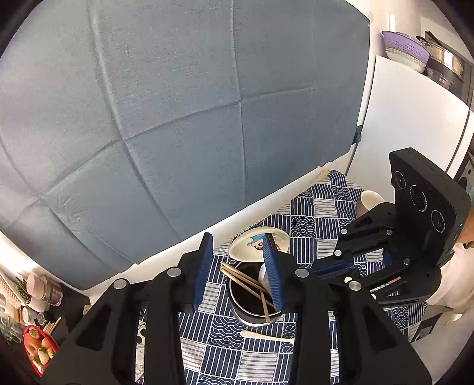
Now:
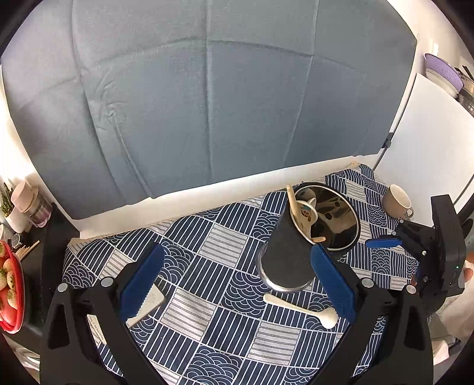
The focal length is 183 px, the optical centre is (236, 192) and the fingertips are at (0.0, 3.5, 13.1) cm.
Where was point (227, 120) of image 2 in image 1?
[174, 195]
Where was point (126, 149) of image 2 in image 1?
[101, 239]
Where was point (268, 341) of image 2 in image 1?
[251, 365]
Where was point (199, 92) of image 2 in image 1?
[139, 185]
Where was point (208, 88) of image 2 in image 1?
[145, 179]
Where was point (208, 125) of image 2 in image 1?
[158, 205]
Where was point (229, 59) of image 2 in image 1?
[155, 144]
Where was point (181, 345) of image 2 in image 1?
[186, 375]
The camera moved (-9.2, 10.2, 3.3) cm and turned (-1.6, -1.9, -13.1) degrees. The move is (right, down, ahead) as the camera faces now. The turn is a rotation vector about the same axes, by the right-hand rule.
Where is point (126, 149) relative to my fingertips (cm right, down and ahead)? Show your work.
Match in image 1: (101, 239)
Lens distortion: too large to triangulate
Depth: about 27.6 cm
Right of the camera: about -19.6 cm
Down from the camera: about -7.8 cm
Offset = (right, down, depth) - fingertips = (-19.6, -7.8, 27.6) - (0.0, 3.5, 13.1) = (-19.6, -11.3, 14.5) cm
Between the fingers? no
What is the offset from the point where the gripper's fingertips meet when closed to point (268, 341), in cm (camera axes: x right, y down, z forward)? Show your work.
Match in image 1: (251, 365)
Lens distortion: too large to triangulate
Depth: about 21.8 cm
Right of the camera: about 5.1 cm
Down from the camera: about 23.9 cm
Offset = (right, down, depth) - fingertips = (5.1, 23.9, 21.8) - (0.0, 3.5, 13.1) = (5.1, 20.4, 8.7) cm
Between the fingers? no
